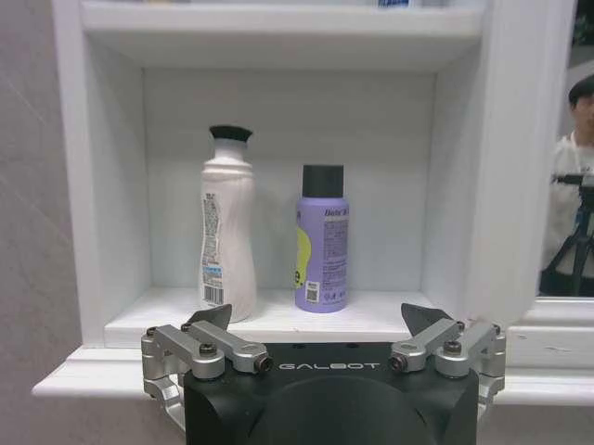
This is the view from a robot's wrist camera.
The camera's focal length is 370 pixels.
Estimate how far from the lens the purple bottle at (x=321, y=238) is. Answer in a sentence.
It's about 29.1 cm away.
Need to know how long the purple bottle at (x=321, y=238) is before moving on. Tell me briefly.
Probably 12.0 cm.
What depth would a depth sensor at the camera report for the cabinet? Tell me briefly.
Approximately 28.9 cm.
How wide should I open the fingers to get around the purple bottle at (x=321, y=238)? Answer in a sentence.
I'd put it at 4.1 cm.
What's the spatial distance between the white bottle at (x=227, y=242) and the cabinet? Answer in a sentence.
I get 7.5 cm.
